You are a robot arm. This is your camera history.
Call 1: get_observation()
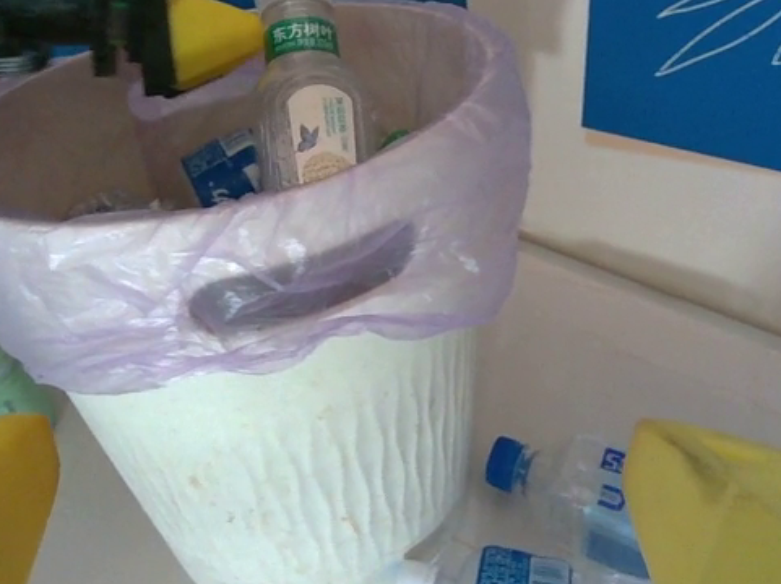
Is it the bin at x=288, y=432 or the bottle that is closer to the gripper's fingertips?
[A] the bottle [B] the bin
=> B
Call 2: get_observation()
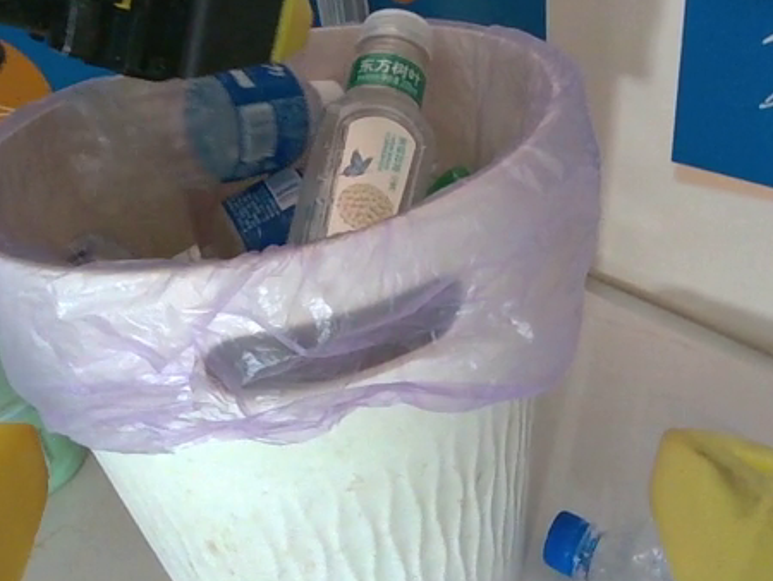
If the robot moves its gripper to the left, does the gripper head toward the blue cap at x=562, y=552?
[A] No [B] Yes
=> A
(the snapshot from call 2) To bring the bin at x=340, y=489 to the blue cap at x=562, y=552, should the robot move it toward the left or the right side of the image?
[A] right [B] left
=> A
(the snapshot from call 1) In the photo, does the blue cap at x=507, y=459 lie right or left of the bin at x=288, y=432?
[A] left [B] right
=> B
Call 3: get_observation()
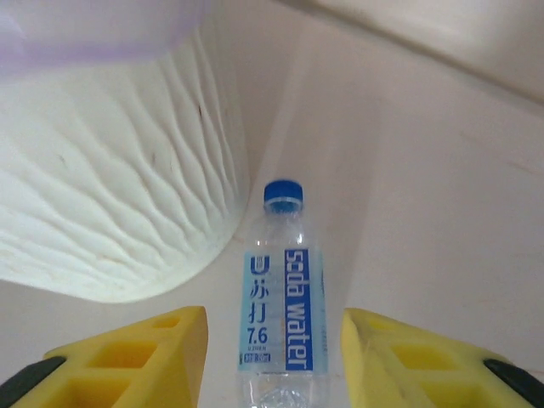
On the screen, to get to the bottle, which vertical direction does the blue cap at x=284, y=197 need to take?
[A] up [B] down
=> B
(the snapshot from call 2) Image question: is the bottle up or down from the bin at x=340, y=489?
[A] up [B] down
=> A
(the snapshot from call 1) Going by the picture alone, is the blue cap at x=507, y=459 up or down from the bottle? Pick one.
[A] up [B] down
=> A
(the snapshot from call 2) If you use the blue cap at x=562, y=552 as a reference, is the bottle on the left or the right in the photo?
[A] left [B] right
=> A
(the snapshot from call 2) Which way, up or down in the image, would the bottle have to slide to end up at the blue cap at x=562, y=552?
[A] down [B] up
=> A
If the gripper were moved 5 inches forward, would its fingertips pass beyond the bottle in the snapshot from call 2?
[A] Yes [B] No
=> B
